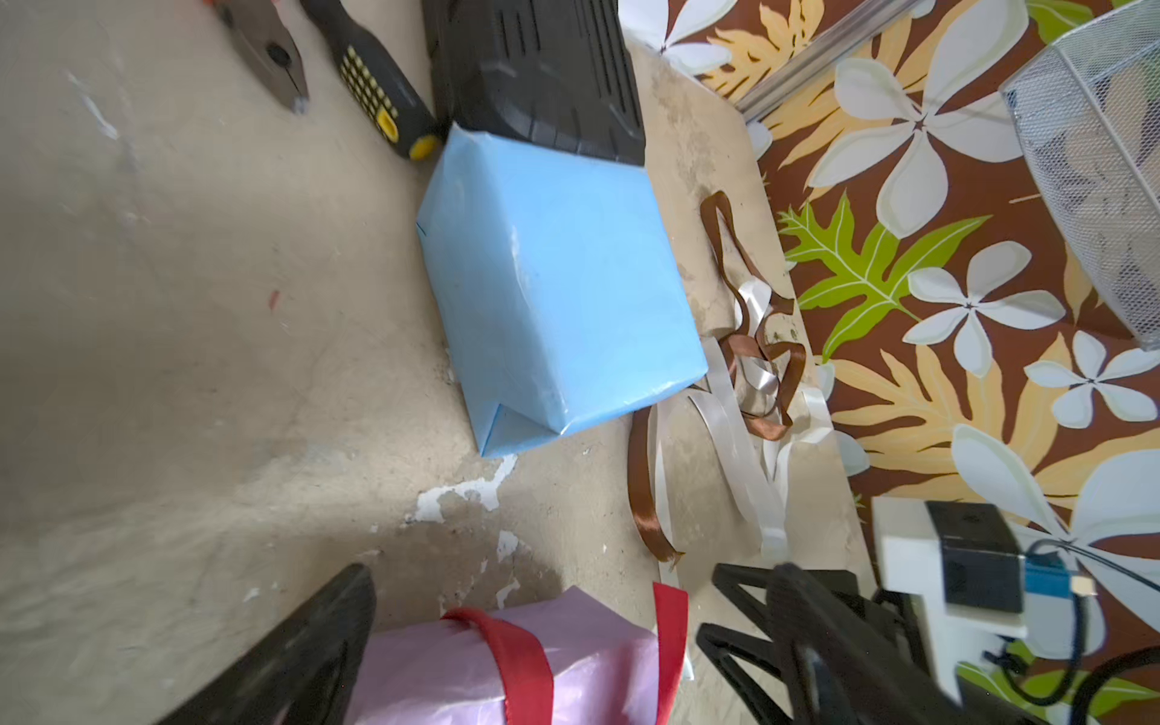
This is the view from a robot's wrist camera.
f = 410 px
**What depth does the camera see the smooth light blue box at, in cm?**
About 18.7 cm

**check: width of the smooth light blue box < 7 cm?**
No

